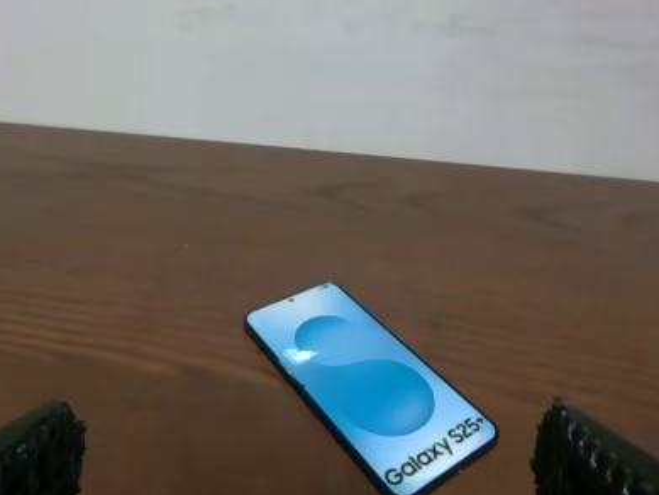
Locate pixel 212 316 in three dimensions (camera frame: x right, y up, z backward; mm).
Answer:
(-78, -46, -366)

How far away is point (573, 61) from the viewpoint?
0.546m

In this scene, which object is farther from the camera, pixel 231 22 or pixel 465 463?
pixel 231 22

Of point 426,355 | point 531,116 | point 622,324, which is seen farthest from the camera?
point 531,116

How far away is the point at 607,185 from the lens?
0.587 m

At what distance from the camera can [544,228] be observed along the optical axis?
0.502 metres

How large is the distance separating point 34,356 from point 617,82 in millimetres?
568

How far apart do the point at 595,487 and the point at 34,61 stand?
65.7 cm

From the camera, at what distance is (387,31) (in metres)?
0.541

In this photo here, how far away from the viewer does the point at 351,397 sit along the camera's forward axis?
30.4cm

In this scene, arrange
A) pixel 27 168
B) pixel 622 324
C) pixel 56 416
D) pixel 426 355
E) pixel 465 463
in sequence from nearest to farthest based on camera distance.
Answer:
1. pixel 56 416
2. pixel 465 463
3. pixel 426 355
4. pixel 622 324
5. pixel 27 168

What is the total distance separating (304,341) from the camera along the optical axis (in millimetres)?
339

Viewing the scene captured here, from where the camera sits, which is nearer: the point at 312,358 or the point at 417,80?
the point at 312,358

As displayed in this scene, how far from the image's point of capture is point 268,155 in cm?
59.4

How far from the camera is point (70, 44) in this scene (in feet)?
1.861

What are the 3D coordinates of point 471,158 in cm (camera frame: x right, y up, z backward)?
(15.5, 9.8, -60.6)

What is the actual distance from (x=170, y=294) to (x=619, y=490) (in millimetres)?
343

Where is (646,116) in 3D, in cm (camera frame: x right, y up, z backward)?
(32.6, 13.5, -57.0)

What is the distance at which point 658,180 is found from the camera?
60.7 cm

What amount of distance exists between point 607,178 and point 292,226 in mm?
364

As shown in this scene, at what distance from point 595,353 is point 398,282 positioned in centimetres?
13.9

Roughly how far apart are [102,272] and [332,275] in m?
0.169

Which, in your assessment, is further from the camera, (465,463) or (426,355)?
(426,355)
